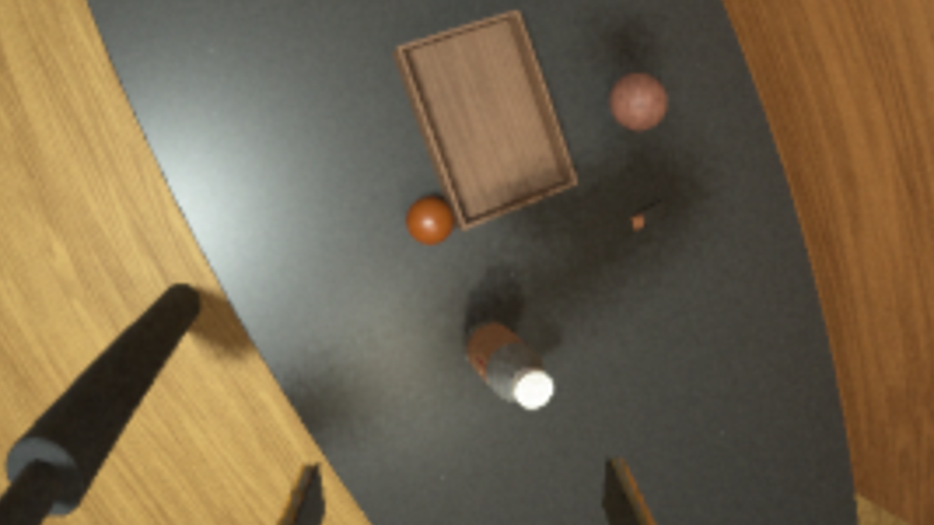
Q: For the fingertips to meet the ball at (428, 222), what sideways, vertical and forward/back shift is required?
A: Left 2.6cm, then up 1.3cm, then forward 38.1cm.
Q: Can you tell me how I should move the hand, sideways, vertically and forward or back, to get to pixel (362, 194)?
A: Left 8.7cm, then up 3.5cm, then forward 41.1cm.
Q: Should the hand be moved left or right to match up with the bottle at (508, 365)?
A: Right.
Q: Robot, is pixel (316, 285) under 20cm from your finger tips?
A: No.
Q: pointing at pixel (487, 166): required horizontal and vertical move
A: Right 2.7cm, then up 5.7cm.
